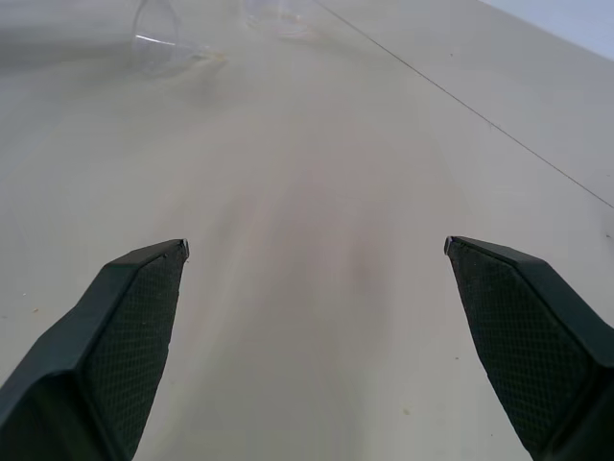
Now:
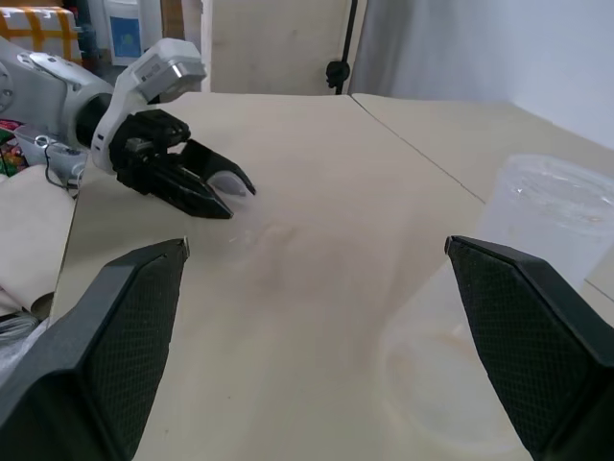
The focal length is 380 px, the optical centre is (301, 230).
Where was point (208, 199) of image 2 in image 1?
moved
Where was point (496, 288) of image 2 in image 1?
on the gripper
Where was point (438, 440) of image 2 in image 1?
[334, 210]
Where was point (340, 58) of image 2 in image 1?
out of view
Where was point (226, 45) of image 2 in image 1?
out of view
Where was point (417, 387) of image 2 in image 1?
[321, 183]
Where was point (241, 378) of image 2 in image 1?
[175, 185]
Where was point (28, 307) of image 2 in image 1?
out of view
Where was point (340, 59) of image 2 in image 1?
out of view
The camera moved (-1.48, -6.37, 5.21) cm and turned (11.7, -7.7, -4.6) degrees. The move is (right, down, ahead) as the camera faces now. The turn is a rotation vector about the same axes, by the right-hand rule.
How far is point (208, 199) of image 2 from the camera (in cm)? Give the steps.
Match in image 1: it moved, so can't triangulate
Depth by eye: about 30.3 cm
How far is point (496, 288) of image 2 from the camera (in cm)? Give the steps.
Match in image 1: it moves with the camera, so can't triangulate
Depth by eye: about 7.9 cm
